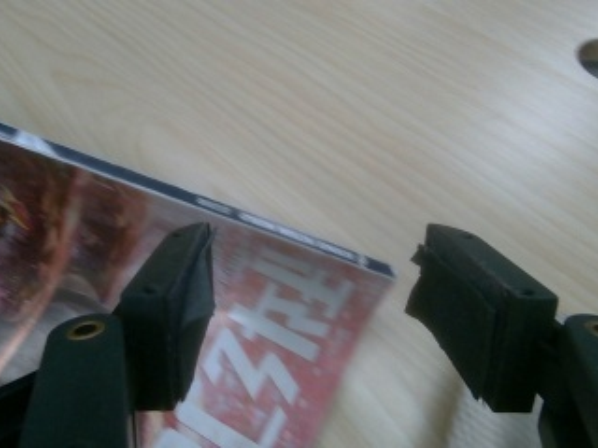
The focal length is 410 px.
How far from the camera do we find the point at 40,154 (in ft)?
0.46

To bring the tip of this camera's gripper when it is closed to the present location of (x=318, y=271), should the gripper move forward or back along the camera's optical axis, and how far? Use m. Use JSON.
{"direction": "forward", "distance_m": 0.076}

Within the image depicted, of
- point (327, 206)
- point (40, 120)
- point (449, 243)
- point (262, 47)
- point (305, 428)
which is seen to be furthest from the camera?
point (262, 47)

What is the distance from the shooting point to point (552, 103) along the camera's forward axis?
0.26m

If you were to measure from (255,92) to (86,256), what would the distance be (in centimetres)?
14.5

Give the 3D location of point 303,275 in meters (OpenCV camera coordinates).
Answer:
(0.002, 0.023, 0.186)

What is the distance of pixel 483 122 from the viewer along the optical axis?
247mm

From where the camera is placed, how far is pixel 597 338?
65mm

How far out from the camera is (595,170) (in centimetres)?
23.0

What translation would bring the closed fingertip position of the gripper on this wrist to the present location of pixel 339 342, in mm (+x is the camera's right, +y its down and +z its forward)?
(14, 46, 68)

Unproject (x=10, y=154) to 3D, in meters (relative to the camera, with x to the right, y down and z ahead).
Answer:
(-0.104, -0.025, 0.140)

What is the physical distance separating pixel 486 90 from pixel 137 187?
22.2 cm

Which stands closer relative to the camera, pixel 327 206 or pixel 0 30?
pixel 327 206

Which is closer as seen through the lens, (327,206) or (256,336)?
(256,336)

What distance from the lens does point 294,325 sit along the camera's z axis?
7.20 inches

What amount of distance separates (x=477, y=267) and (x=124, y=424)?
6.6 centimetres

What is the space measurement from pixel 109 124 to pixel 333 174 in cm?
14.1

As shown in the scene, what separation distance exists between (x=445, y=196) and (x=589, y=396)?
0.17m

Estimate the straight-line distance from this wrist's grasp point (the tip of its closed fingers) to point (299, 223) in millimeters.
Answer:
98

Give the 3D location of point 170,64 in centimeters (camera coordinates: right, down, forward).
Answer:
(-8.7, -10.9, 27.1)

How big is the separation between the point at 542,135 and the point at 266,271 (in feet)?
0.60

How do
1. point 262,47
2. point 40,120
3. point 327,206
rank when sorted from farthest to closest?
point 262,47, point 40,120, point 327,206

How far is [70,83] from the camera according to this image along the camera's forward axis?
26.2cm

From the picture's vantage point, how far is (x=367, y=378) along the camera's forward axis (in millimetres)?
174

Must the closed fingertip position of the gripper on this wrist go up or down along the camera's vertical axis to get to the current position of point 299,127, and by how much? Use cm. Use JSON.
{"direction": "up", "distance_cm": 6.4}

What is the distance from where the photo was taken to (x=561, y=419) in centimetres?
6.7

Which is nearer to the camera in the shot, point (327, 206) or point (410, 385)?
point (410, 385)
